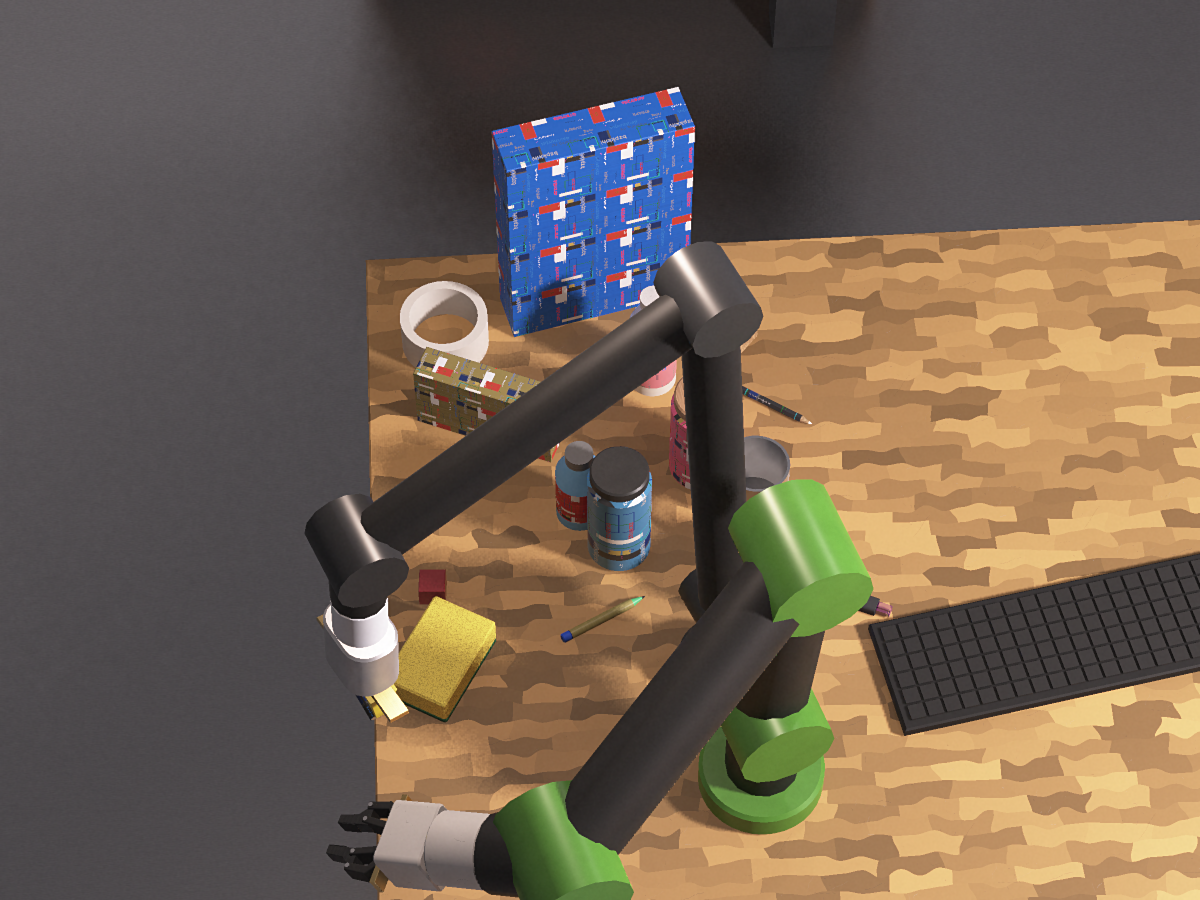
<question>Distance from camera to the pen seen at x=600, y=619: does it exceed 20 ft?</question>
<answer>no</answer>
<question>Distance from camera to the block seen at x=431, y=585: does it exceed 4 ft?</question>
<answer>yes</answer>
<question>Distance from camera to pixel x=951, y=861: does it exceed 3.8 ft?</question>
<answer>yes</answer>
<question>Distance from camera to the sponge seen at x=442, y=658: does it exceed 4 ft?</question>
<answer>yes</answer>
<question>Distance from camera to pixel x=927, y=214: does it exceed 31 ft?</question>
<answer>no</answer>
